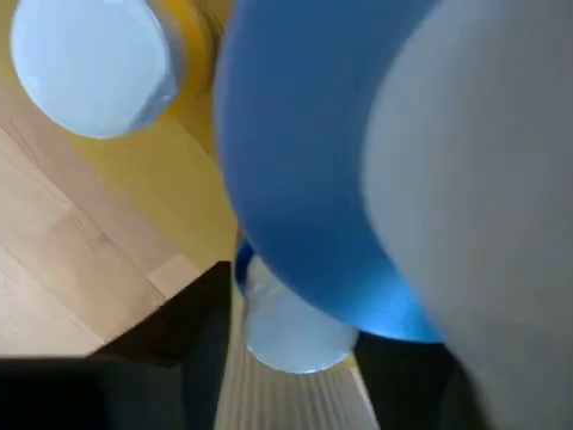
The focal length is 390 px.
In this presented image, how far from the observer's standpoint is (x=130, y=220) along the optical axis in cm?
18.0

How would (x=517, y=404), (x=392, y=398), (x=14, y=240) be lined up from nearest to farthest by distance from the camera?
(x=517, y=404)
(x=392, y=398)
(x=14, y=240)

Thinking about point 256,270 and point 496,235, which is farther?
point 256,270

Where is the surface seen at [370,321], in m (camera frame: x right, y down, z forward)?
(0.014, 0.018, 0.065)

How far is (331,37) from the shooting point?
0.046 metres

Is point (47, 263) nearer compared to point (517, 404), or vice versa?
point (517, 404)

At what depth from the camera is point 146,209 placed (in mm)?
178

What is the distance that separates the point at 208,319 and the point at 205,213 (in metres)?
0.114

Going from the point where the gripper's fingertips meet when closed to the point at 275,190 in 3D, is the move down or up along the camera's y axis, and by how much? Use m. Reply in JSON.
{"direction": "up", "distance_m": 0.021}

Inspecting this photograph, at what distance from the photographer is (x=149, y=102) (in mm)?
64

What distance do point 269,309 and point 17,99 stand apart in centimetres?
14.6

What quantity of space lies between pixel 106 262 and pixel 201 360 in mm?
143

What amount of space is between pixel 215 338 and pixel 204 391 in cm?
1.1

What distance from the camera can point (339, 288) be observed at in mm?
62

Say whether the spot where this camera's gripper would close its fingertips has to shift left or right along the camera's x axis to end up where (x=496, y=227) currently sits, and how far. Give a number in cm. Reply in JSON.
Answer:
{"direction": "right", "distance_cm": 2.5}

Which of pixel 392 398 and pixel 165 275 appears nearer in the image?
pixel 392 398

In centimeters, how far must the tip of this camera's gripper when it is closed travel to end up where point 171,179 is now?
9.0

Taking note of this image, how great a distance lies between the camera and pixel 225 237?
0.187 meters

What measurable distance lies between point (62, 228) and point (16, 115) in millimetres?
55

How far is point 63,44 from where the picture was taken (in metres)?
0.058

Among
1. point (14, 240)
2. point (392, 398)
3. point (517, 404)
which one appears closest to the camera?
point (517, 404)

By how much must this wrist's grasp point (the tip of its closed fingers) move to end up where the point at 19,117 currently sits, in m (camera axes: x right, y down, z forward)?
(-0.116, -0.059, 0.046)

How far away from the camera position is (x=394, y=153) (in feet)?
0.168

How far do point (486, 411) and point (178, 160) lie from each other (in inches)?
5.77

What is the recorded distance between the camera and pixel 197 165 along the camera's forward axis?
6.72 inches

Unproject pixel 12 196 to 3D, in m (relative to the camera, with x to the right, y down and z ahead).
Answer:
(-0.128, -0.009, 0.170)

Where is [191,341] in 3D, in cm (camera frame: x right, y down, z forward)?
(-1.6, 2.1, 6.2)
